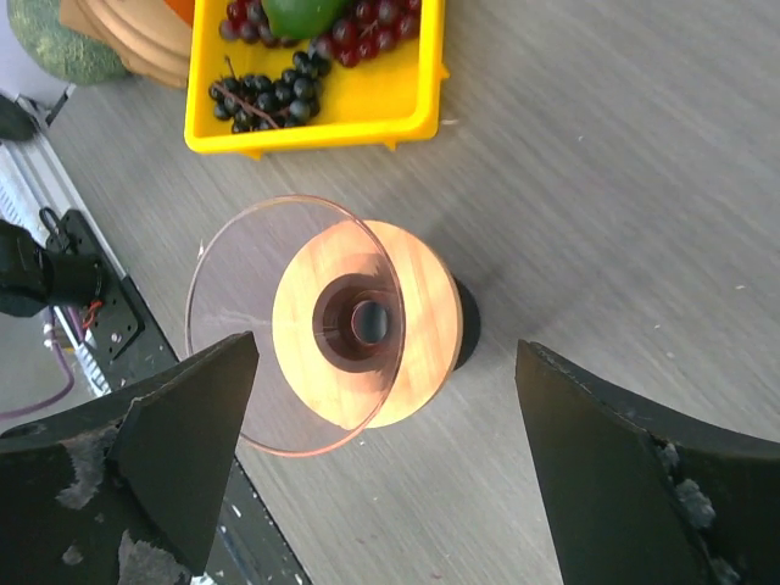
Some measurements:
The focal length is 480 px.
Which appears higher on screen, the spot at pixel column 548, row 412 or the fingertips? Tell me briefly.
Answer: In the picture, the fingertips appear higher than the spot at pixel column 548, row 412.
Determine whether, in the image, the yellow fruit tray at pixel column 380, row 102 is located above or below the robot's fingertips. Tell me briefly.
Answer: In the image, the yellow fruit tray at pixel column 380, row 102 is above the robot's fingertips.
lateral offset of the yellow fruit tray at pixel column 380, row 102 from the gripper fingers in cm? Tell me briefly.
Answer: About 0.9 centimetres left.
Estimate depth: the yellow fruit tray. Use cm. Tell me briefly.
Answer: It's about 43.5 centimetres away.
